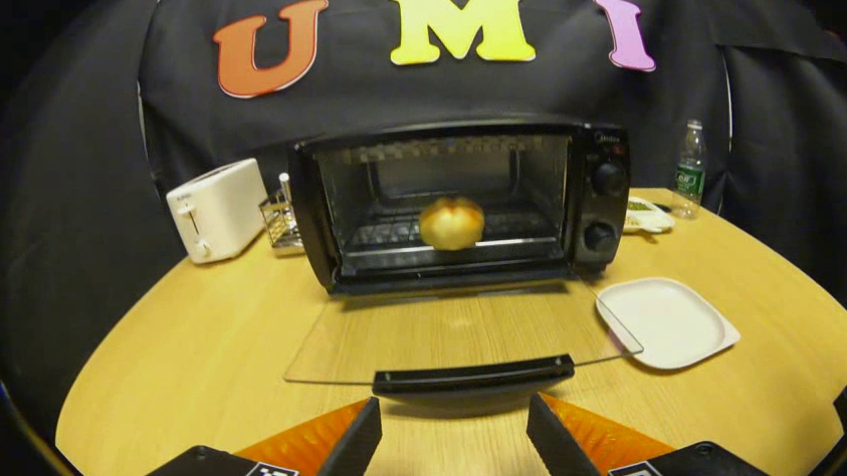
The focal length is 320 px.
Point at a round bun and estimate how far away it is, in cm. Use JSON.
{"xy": [450, 220], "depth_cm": 30.8}
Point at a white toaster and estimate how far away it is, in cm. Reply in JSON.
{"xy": [214, 202], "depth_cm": 39.3}
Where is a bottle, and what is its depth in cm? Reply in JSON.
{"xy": [691, 147], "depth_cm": 43.0}
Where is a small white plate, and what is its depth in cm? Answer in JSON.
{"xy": [656, 310], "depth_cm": 28.0}
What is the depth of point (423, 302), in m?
0.324
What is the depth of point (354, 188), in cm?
37.2
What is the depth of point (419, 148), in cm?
26.6
